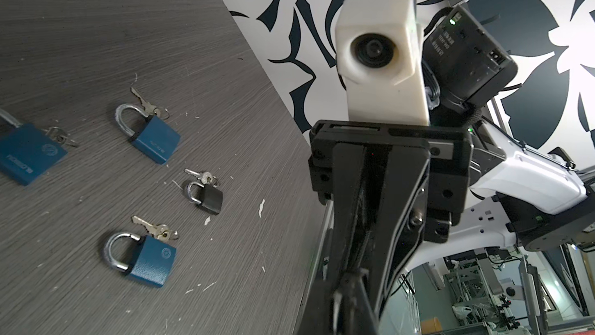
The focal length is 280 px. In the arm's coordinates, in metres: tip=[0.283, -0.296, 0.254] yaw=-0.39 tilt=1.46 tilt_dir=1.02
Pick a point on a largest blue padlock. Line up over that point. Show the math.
Largest blue padlock: at (23, 157)
Spot straight below the gripper: below the image
Error right in the image: about -0.094 m
Error up in the image: about 0.120 m
Image right, in the arm's axes = (cos(yaw), sin(yaw)) = (cos(-0.39), sin(-0.39)) = (0.925, -0.380)
Image up, in the arm's axes = (-sin(yaw), cos(yaw)) = (0.380, 0.925)
Move = error right * image right + error up * image up = -0.094 * (0.925, -0.380) + 0.120 * (0.380, 0.925) = (-0.041, 0.147) m
Goal = tip + move = (0.283, -0.296) + (-0.041, 0.147) = (0.242, -0.149) m
Length of the move = sqrt((-0.041)^2 + 0.147^2) = 0.153 m
Lined up to begin with (within 0.02 m)? 0.153 >= 0.02, so no
